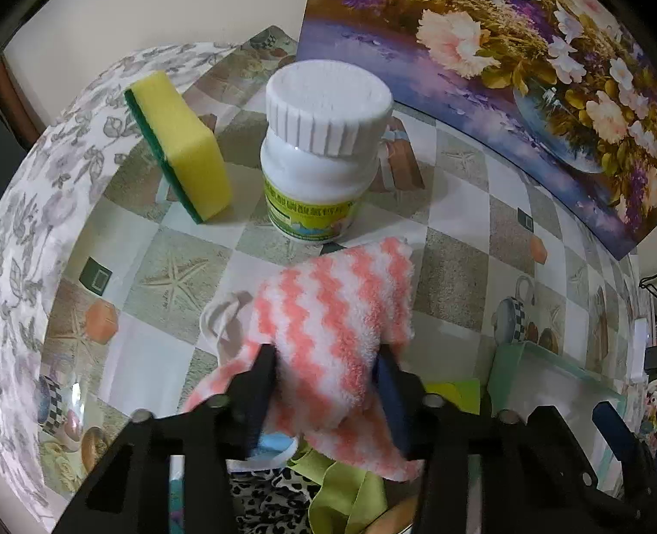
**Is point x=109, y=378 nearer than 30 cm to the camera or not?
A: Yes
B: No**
A

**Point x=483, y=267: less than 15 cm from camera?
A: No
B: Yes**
A

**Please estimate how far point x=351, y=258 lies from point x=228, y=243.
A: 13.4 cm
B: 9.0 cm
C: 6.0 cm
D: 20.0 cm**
B

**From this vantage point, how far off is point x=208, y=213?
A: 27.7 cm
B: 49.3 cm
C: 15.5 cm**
C

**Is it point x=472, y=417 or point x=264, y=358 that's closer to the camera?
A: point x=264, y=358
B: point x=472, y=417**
B

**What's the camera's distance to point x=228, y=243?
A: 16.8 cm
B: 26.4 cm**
A

